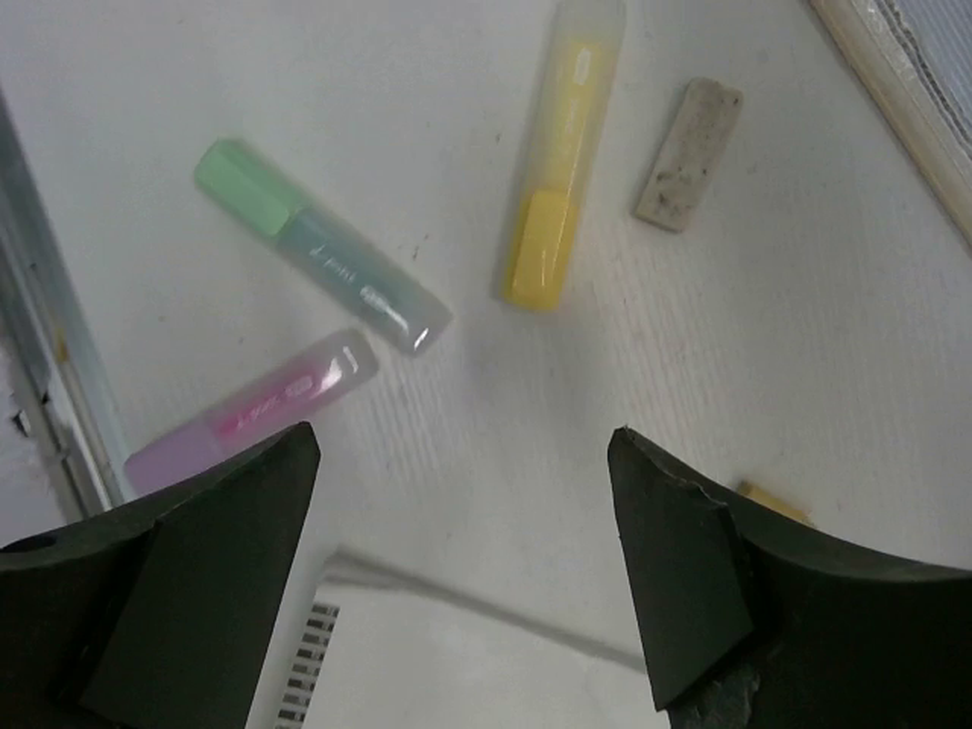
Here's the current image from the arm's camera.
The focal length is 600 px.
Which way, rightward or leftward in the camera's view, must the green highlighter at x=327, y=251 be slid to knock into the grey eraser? rightward
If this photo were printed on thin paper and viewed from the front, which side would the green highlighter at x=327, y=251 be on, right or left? left
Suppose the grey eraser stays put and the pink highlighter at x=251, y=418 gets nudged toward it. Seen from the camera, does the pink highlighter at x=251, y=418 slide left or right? right
